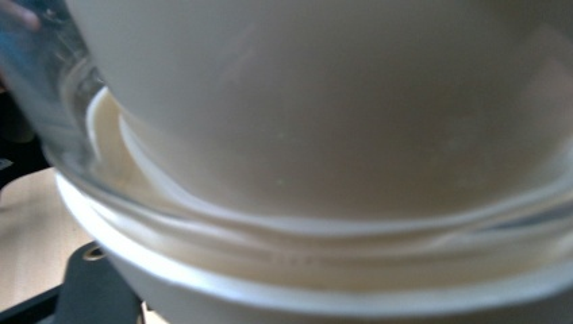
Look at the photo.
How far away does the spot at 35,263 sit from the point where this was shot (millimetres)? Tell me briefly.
Somewhere near 259 mm.
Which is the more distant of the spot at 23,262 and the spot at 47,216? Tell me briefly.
I'd go with the spot at 47,216.
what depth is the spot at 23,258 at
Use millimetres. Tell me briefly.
266 mm from the camera.
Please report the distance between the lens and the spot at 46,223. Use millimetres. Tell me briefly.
Its depth is about 301 mm.
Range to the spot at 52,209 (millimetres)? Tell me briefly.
317 mm, roughly.
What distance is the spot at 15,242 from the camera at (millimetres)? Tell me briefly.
It's 282 mm away.
